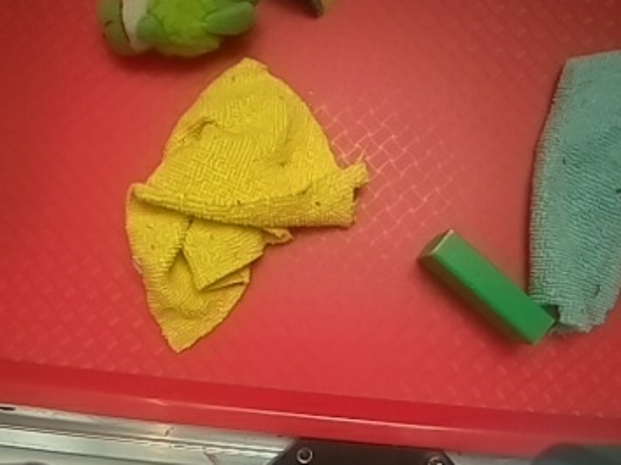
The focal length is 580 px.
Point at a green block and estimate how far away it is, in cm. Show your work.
Location: (485, 286)
Edges: (431, 243), (544, 336)
Span in the image = √((544 − 431)² + (336 − 243)²) = 146 px
Physical span ≈ 6.4 cm
Depth = focal length × physical span ÷ span in the image = 580 × 6.4 ÷ 146 = 25.4 cm
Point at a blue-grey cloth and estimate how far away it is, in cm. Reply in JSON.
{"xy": [604, 181], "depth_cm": 26.7}
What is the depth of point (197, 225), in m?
0.263
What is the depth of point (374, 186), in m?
0.284
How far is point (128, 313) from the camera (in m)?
0.289
